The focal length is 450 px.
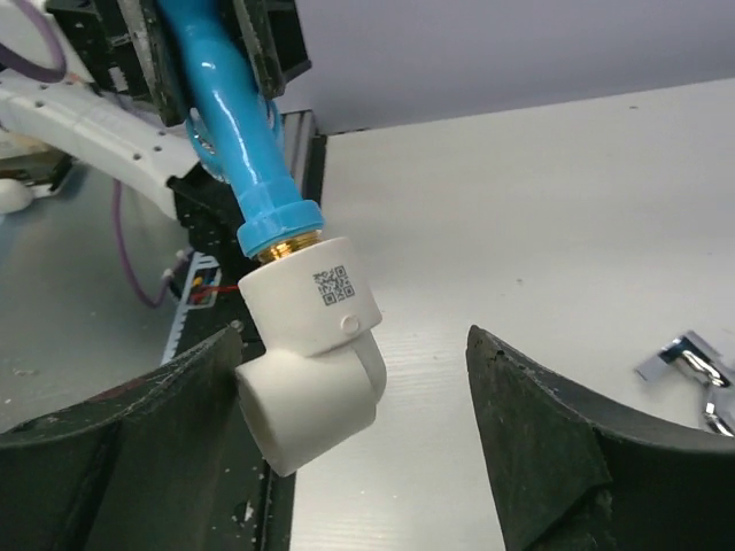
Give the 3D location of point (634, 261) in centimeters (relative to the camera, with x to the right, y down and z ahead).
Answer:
(26.7, -1.8, 44.6)

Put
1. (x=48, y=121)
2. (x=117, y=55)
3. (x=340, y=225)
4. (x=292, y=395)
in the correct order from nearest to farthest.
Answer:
(x=292, y=395) → (x=117, y=55) → (x=48, y=121) → (x=340, y=225)

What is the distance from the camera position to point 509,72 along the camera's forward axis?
2.163ft

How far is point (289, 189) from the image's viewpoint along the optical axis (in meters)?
0.138

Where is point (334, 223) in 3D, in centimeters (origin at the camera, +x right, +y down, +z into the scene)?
(-4.0, -6.9, 55.5)

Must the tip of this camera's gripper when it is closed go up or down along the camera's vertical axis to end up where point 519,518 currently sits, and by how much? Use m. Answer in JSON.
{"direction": "down", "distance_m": 0.035}

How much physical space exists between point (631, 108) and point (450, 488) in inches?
20.89

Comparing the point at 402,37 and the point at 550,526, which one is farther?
the point at 402,37

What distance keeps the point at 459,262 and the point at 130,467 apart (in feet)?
1.420

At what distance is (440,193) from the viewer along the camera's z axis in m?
0.552

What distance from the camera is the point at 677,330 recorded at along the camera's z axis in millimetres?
398

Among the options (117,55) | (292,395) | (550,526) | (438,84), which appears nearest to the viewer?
(550,526)

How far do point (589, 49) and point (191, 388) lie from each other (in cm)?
72.5

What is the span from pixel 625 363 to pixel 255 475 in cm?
33.5

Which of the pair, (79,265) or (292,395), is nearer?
(292,395)

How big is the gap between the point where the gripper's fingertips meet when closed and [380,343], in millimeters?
298

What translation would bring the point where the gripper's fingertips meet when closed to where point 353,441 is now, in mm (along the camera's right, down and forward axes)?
(-9, 121, 243)

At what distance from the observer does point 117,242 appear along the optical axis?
1.962 ft

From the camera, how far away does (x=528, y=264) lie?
467 millimetres

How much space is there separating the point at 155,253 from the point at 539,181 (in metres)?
0.485

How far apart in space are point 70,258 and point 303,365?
1.990 ft

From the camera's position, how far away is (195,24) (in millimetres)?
132

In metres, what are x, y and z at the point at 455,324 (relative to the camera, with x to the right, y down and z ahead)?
(0.086, 0.044, 0.441)

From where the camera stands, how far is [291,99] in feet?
2.292

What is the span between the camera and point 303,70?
7.48 inches

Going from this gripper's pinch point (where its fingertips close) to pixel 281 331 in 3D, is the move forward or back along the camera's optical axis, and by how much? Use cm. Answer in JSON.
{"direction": "back", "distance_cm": 2.2}

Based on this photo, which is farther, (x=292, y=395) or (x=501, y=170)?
(x=501, y=170)
